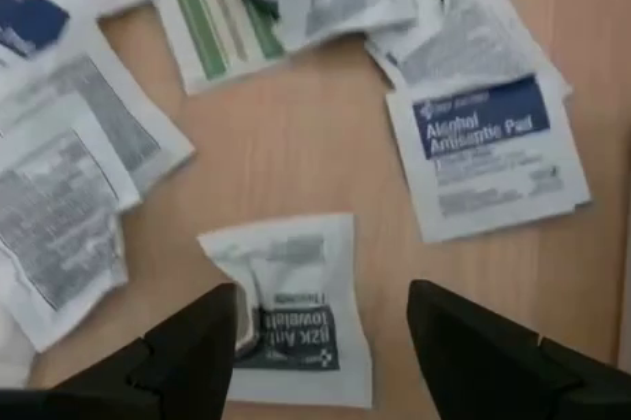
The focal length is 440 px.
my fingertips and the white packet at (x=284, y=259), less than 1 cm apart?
nope
